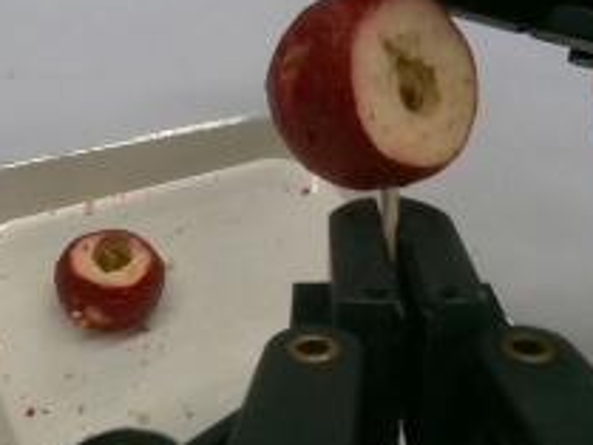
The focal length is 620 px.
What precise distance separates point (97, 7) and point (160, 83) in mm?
61

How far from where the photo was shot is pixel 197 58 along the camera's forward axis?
28.5 cm

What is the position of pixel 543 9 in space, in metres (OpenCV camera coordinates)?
(0.049, -0.043, 0.121)

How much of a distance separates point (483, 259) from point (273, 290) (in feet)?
0.305

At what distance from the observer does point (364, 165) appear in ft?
0.247

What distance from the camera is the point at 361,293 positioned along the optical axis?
0.075 m

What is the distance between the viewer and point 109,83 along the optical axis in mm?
255

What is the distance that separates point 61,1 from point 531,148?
23.9cm

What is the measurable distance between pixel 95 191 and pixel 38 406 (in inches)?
2.97

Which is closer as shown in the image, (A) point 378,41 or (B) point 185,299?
(A) point 378,41

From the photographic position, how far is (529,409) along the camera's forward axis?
5.8 cm

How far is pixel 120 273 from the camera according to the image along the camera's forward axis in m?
0.171

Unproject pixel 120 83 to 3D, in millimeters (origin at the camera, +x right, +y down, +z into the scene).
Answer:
(-73, -58, 257)

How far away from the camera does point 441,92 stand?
75 mm

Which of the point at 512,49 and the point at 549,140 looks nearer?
the point at 549,140

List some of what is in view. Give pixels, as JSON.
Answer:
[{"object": "thin wooden skewer", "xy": [390, 211]}]

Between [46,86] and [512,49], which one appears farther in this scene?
[512,49]

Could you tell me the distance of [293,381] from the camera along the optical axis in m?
0.064
